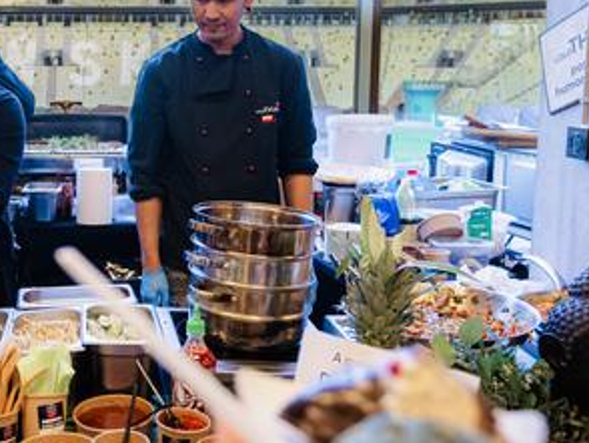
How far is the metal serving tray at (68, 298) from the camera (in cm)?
227.6
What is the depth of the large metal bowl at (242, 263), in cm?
167.2
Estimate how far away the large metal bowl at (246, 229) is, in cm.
165.1
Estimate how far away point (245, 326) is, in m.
1.71
